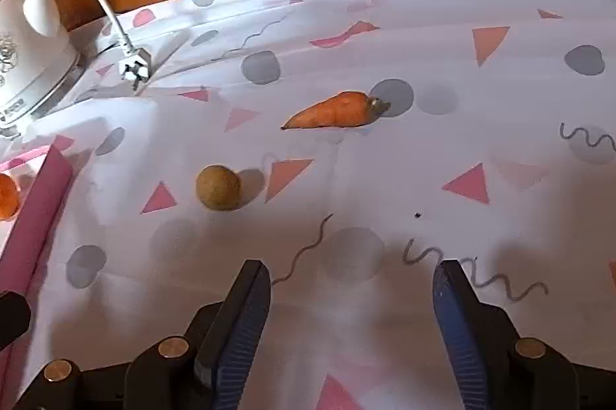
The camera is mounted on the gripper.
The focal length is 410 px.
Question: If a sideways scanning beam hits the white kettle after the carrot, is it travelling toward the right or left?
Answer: Left

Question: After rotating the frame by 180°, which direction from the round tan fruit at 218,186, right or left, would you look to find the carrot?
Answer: Left

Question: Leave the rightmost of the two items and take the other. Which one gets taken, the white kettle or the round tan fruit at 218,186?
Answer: The white kettle

